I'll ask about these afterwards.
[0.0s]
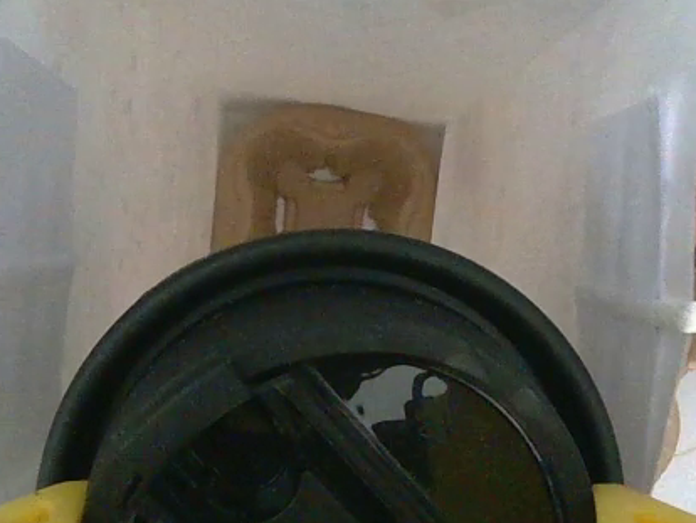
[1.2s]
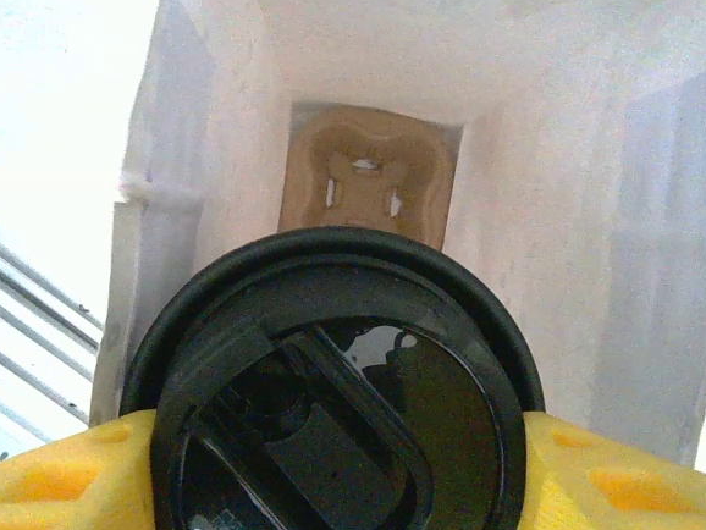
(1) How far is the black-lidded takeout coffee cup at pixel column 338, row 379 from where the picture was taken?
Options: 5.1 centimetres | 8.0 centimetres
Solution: 8.0 centimetres
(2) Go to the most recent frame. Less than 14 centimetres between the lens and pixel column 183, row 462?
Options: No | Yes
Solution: Yes
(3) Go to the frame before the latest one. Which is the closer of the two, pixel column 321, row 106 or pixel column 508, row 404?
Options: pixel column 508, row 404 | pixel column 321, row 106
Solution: pixel column 508, row 404
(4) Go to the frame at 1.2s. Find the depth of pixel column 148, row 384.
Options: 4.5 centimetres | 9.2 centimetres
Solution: 9.2 centimetres
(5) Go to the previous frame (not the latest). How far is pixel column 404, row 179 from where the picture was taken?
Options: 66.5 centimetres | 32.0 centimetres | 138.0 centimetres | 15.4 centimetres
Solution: 32.0 centimetres
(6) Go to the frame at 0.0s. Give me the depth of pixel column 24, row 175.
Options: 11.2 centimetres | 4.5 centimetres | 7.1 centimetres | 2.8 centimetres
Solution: 11.2 centimetres
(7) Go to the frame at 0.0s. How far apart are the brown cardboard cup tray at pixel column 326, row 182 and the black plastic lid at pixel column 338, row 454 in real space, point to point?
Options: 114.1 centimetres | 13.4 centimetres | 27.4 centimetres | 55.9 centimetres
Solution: 27.4 centimetres
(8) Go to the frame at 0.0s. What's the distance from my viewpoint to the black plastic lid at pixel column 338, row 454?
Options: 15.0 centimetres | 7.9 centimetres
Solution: 7.9 centimetres
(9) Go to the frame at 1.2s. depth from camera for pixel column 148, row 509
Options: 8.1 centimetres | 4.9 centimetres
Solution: 8.1 centimetres
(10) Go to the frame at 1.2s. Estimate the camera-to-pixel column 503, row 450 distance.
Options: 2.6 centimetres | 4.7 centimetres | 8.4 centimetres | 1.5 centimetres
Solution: 8.4 centimetres
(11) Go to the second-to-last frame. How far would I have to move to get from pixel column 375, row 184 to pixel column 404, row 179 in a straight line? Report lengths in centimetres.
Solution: 2.0 centimetres.
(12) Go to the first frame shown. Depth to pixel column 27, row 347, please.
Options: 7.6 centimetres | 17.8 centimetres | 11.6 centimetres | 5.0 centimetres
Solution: 11.6 centimetres
